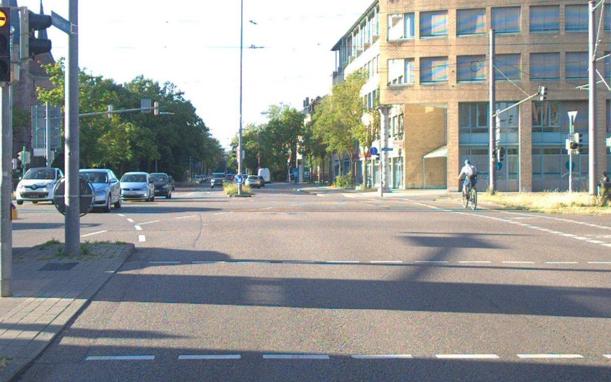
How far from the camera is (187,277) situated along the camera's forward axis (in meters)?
10.9

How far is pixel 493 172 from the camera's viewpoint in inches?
2379

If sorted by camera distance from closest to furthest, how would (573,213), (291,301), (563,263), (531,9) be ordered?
(291,301) < (563,263) < (573,213) < (531,9)

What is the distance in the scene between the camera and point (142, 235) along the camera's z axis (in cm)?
1725

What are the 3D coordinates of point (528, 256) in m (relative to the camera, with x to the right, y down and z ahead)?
(3.73, 1.04, 13.86)

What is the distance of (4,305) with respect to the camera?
8.66 meters

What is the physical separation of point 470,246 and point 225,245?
454cm

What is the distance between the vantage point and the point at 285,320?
799 cm

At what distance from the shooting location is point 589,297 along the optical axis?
382 inches

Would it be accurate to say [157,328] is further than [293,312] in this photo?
No

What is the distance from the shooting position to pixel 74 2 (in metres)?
13.0

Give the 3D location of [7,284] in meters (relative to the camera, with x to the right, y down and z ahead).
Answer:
(-3.42, 1.02, 9.16)

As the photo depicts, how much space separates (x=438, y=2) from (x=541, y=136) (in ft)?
42.5

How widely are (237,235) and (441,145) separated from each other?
61414mm

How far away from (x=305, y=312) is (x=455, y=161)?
5804cm

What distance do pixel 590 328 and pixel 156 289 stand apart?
4.97 meters

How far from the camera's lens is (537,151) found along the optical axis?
6610 cm

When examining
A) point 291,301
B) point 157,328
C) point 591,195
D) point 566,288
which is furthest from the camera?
point 591,195

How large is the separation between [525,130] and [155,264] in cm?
5566

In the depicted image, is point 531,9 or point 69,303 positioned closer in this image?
point 69,303

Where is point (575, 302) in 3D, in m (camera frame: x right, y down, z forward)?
(3.00, 1.19, 9.30)

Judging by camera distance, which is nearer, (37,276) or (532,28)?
(37,276)

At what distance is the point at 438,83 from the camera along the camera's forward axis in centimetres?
6540
